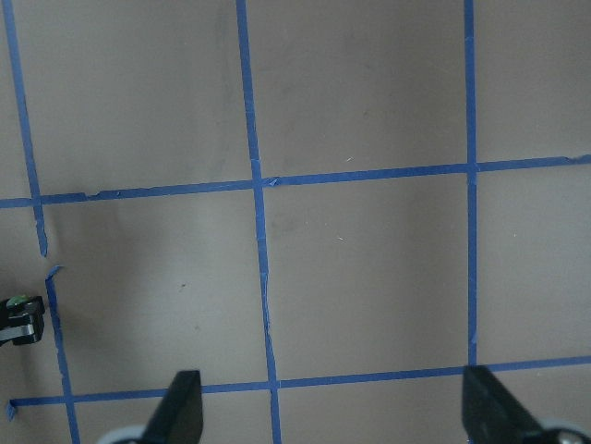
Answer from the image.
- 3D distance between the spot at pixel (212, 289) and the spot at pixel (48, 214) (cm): 19.8
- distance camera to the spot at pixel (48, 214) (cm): 47.1
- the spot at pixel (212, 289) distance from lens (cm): 48.8
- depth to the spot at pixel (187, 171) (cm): 46.6
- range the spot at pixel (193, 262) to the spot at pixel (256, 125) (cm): 16.7
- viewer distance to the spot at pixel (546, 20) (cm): 44.6
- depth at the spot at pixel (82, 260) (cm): 48.0
